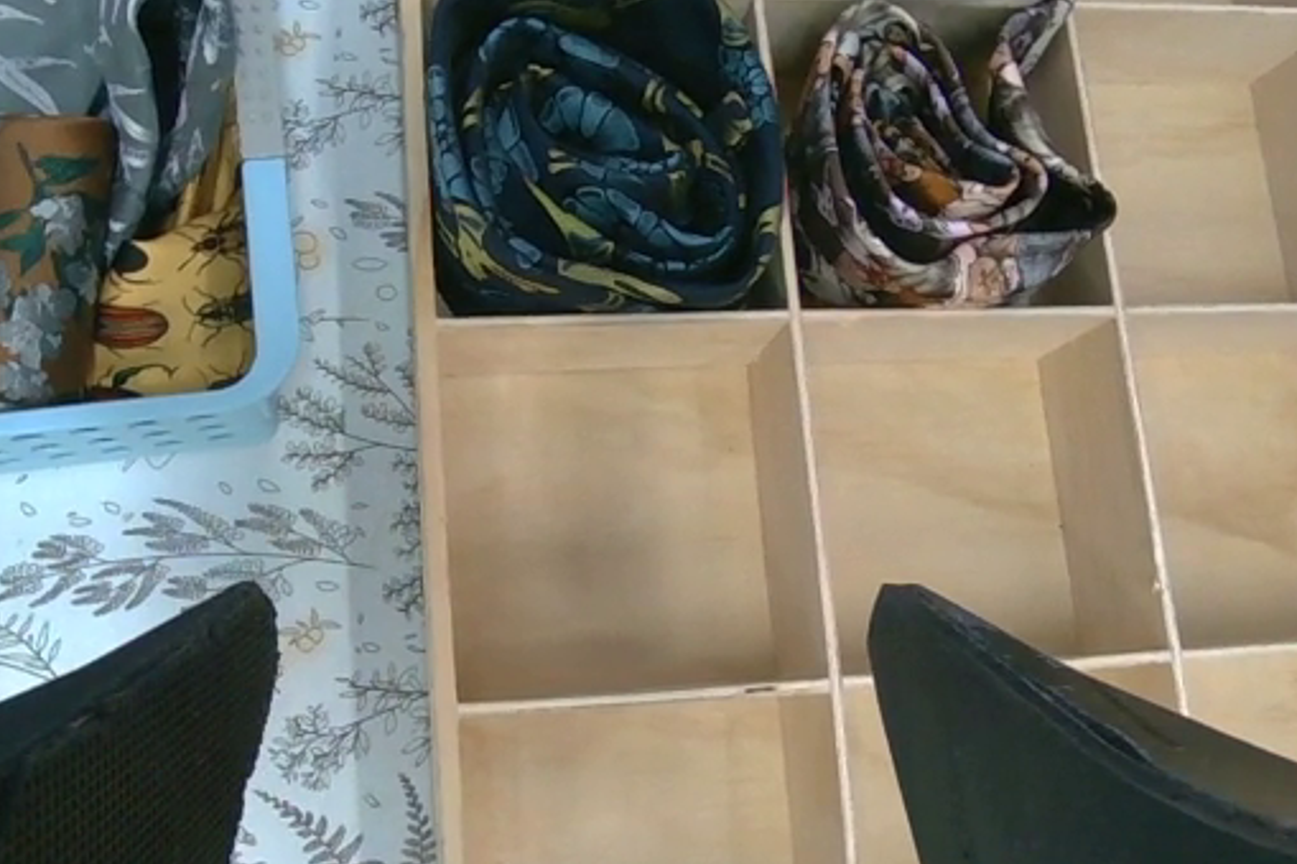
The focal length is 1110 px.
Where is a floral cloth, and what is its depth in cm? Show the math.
Position in the image: (949, 210)
Opposite edges: (788, 155), (1053, 148)
Size in the image = √((1053 − 788)² + (155 − 148)²) = 265 px
Real size ≈ 7.8 cm
Depth = focal length × real size ÷ size in the image = 1110 × 7.8 ÷ 265 = 32.7 cm
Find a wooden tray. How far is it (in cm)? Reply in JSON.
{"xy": [1265, 470], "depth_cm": 40.0}
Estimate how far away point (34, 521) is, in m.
0.338
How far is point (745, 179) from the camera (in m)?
0.336
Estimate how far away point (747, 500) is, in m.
0.370
